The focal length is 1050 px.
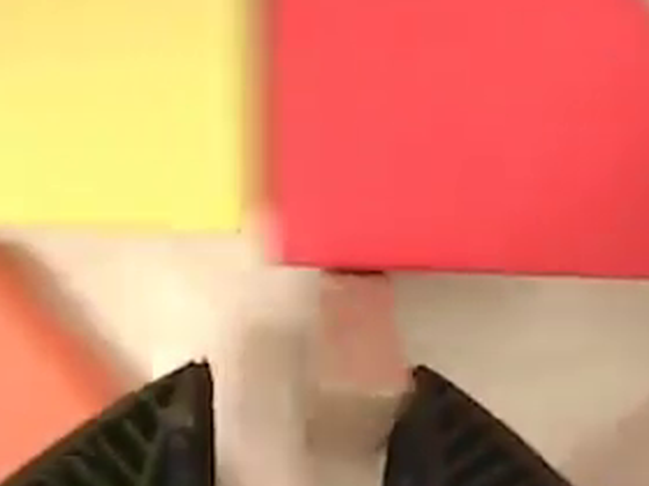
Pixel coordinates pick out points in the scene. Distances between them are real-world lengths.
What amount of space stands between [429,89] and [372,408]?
3.4 centimetres

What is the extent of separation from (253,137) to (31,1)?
0.089 ft

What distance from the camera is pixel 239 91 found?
0.363 feet

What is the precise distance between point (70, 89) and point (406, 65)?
0.036 metres

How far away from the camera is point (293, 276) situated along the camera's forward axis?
5.09 inches

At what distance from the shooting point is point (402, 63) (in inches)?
4.37

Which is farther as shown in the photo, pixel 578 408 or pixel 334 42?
pixel 578 408

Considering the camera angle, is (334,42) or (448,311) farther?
(448,311)

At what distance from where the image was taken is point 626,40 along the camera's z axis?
0.113 m

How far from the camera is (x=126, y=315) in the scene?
129 millimetres

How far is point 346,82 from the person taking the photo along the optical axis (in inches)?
4.38

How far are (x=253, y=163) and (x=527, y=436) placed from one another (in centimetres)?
5.4

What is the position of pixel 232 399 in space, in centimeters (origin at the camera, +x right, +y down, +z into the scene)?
(-1.2, 2.0, 13.4)

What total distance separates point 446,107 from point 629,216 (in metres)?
0.025

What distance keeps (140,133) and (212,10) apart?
0.60 inches

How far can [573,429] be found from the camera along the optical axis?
5.46 inches

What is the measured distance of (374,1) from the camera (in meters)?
0.109

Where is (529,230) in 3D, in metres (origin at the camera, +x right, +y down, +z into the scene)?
(0.023, -0.001, 0.119)

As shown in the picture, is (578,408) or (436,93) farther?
(578,408)

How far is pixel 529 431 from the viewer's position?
13.9 cm

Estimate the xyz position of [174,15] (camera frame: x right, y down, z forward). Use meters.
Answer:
(-0.015, -0.024, 0.108)
